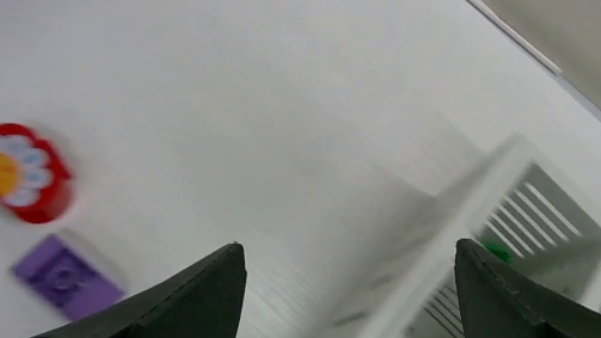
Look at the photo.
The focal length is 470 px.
lateral correction for the white bin at pixel [564, 231]:
right 14.3 centimeters
required lateral move for the purple brick at pixel [51, 269]:
left
TCP to the purple brick at pixel [51, 269] along tool axis:
7.0 centimeters
fingertip plane to the white bin at pixel [564, 231]:
10.7 centimeters
